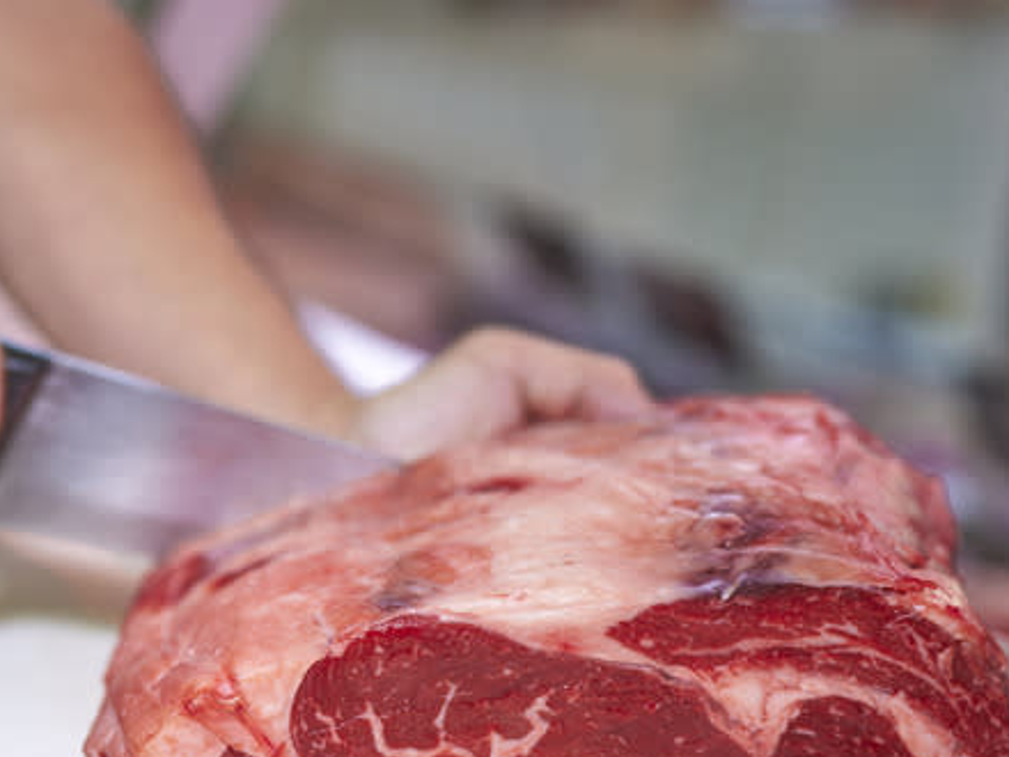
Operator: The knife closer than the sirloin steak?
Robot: Nope.
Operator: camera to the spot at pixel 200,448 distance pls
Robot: 521 mm.
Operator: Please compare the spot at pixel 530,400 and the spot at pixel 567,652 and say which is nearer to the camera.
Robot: The spot at pixel 567,652.
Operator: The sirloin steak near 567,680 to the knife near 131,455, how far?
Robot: 152 mm.
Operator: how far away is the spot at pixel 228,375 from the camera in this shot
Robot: 576 mm.
